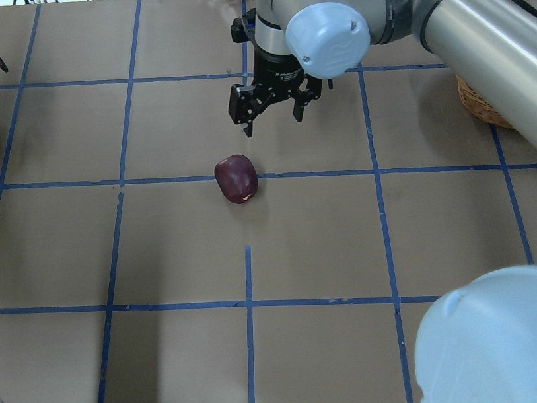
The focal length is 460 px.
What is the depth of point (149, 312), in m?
0.790
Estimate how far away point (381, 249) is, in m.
0.811
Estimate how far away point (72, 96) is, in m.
0.987
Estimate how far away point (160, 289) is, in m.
0.803
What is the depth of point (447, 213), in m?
0.833
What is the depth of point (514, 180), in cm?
85.3
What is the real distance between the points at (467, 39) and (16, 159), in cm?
83.6
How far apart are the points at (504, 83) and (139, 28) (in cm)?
84.8
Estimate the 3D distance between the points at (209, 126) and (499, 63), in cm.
62.1
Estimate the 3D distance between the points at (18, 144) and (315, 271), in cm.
64.3
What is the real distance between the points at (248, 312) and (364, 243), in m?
0.240
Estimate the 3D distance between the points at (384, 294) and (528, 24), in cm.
51.1
